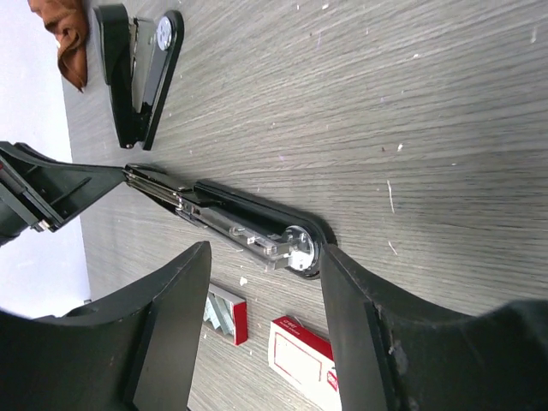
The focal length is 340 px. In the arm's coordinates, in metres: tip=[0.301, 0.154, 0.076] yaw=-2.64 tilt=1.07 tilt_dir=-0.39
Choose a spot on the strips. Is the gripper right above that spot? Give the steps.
Strips: at (221, 311)
Spot straight below the gripper: (351, 231)
Gap right in the picture ≈ -0.130 m
Gap up in the picture ≈ -0.089 m
Picture right, in the arm's axes = (cos(yaw), sin(yaw)) = (cos(-2.64), sin(-2.64)) = (-0.877, -0.481)
Picture up, in the arm's axes = (-sin(yaw), cos(yaw)) = (0.481, -0.877)
Move = gap right * picture right + gap up * picture up = -0.130 * (-0.877, -0.481) + (-0.089) * (0.481, -0.877) = (0.071, 0.141) m
Goal = tip + move = (0.301, 0.154) + (0.071, 0.141) = (0.372, 0.295) m
Distance to move = sqrt(0.071^2 + 0.141^2) = 0.158 m
Lined up (within 0.02 m)? 0.158 >= 0.02, so no
